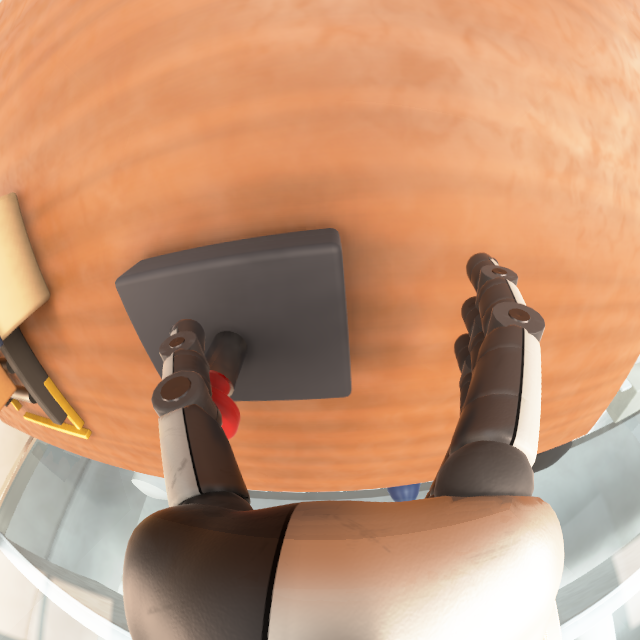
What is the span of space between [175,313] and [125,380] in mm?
200

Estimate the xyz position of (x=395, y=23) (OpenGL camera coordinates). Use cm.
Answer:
(5.0, 19.7, -10.5)

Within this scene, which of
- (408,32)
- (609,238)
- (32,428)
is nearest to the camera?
(408,32)

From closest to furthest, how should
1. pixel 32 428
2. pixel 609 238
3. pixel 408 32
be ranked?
pixel 408 32, pixel 609 238, pixel 32 428

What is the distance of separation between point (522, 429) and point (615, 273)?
1.146ft

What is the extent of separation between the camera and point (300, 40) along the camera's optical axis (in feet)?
0.384

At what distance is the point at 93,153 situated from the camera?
0.491 ft

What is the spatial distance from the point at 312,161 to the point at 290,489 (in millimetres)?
487

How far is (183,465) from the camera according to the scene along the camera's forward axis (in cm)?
6.2

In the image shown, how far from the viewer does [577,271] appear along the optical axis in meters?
0.196

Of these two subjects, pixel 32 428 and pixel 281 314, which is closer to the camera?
pixel 281 314

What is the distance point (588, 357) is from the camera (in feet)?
0.849

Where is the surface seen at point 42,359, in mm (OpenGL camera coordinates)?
(-445, -63, -288)

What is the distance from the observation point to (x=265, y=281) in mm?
167

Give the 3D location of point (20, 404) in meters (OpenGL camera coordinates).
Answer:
(-0.762, -0.215, -0.392)

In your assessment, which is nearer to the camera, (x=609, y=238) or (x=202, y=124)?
(x=202, y=124)

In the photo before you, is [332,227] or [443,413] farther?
[443,413]

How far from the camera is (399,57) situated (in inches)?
4.77

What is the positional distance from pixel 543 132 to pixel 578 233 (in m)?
0.103

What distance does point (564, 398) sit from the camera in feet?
0.996

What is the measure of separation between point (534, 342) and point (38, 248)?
1.320 ft

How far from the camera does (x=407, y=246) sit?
0.648 feet

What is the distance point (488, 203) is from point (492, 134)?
0.054 metres
